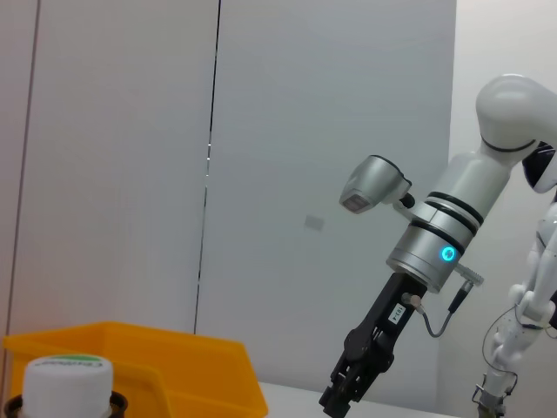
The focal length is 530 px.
How far off is the bottle cap at pixel <69, 377> from whoever took this picture, in mm? Tell me briefly.
Estimated at 196 millimetres.
Where along the depth axis is the spot at <337, 143>, counting from the camera, in mm? Tell me briefly.
The depth is 877 millimetres.
For this image, determine the depth of the spot at <269, 388>. (in mm) Tell me briefly.
Roughly 832 millimetres.
